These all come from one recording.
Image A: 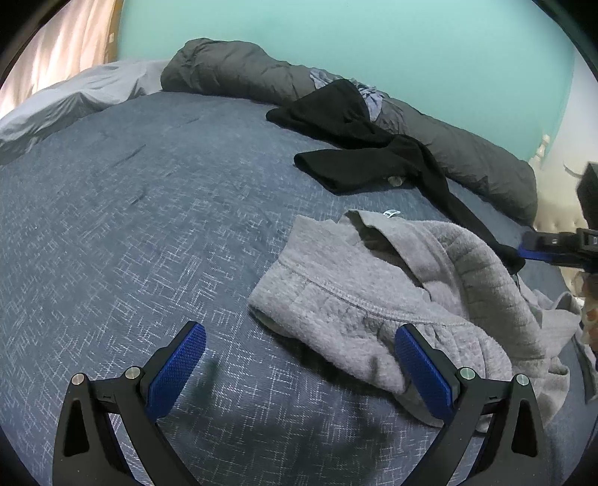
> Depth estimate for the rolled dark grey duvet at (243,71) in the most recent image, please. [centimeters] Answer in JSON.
{"value_cm": 60.0}
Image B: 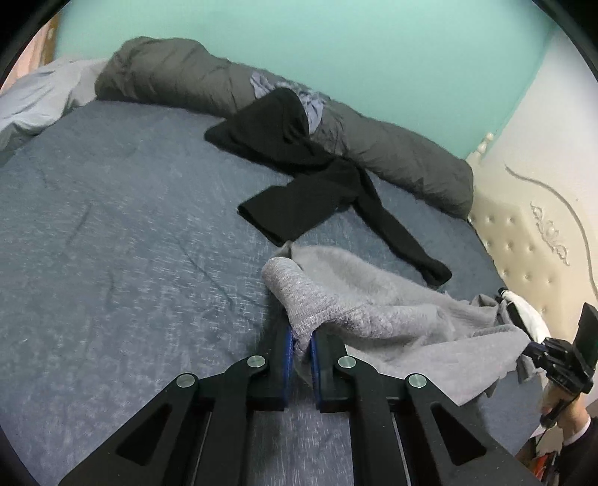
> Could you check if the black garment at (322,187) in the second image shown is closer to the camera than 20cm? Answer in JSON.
{"value": false}
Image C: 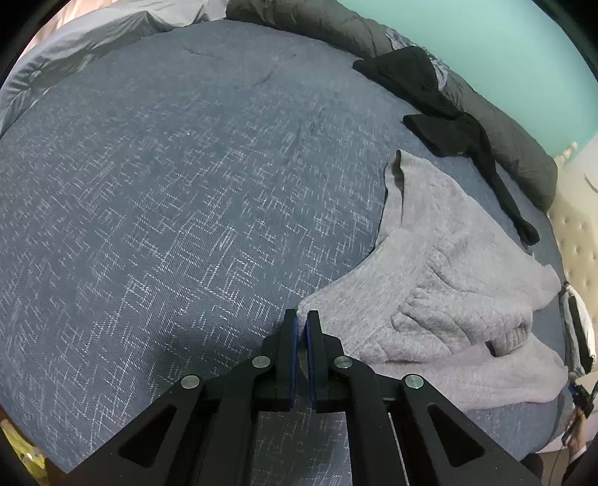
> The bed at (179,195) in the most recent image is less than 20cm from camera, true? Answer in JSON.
{"value": true}
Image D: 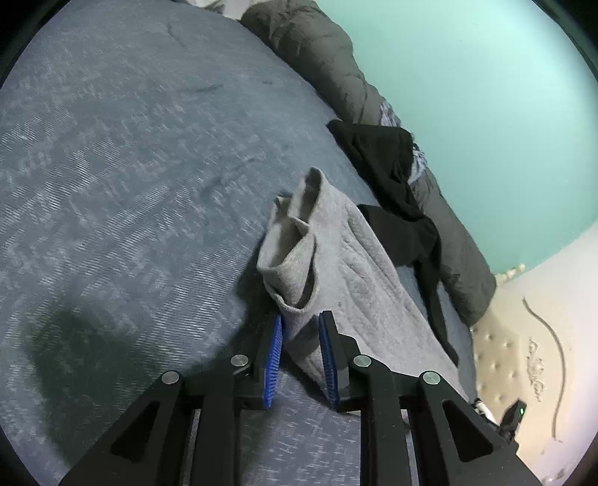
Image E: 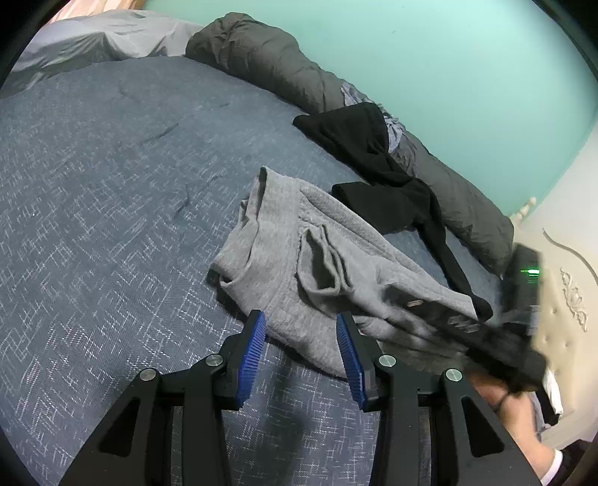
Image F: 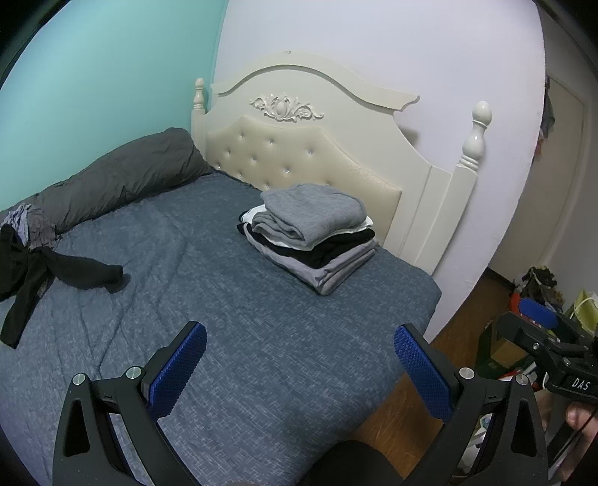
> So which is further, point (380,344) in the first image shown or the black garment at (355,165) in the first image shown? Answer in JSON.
{"value": "black garment at (355,165) in the first image shown"}
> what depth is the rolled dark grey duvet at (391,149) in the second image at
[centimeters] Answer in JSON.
{"value_cm": 82.4}
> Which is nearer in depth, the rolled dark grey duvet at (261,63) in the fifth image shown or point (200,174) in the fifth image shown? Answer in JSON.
{"value": "point (200,174) in the fifth image shown"}
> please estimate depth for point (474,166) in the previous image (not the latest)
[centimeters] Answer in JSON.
{"value_cm": 89.4}
